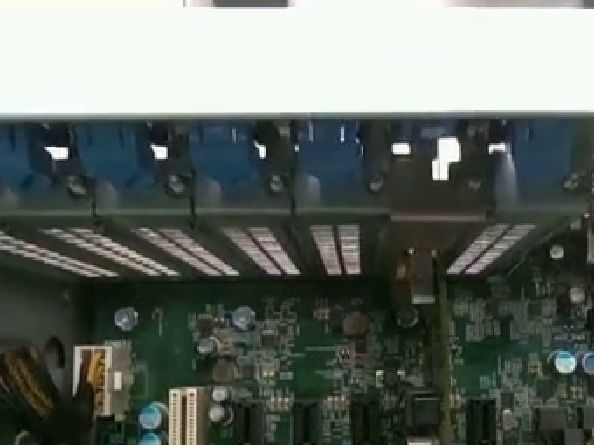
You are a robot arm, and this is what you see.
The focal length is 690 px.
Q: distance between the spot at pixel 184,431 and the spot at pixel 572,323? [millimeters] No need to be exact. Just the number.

141

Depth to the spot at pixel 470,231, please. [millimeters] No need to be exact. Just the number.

157

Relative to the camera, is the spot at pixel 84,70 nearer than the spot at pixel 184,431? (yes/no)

yes

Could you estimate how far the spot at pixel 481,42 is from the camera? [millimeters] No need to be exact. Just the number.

104

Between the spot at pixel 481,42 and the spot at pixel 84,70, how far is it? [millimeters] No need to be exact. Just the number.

59

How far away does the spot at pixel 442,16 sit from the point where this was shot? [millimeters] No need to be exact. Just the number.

105

